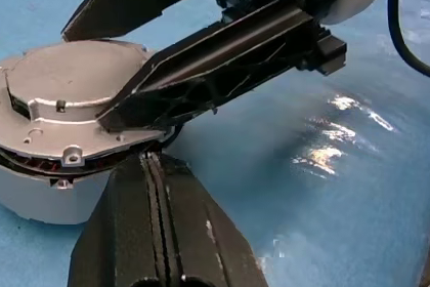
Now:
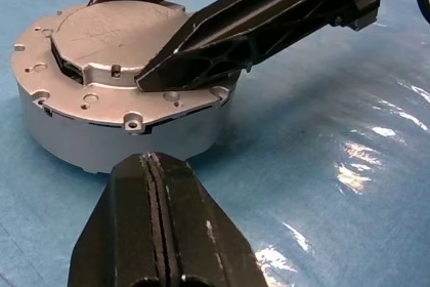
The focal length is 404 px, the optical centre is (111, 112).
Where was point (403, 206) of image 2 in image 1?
[368, 235]
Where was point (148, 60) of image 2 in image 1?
moved
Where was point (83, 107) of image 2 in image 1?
moved
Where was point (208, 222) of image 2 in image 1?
on the gripper
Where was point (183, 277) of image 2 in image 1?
on the gripper
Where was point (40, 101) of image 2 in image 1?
moved
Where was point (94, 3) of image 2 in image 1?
moved
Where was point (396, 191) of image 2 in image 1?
[360, 219]
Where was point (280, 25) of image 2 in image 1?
moved
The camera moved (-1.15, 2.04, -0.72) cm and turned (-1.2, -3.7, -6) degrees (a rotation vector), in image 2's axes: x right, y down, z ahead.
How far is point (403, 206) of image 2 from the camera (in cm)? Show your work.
Match in image 1: (368, 235)
Lens distortion: too large to triangulate
Depth ≈ 17.0 cm
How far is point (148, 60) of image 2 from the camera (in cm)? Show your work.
Match in image 1: it moved, so can't triangulate
Depth ≈ 14.7 cm
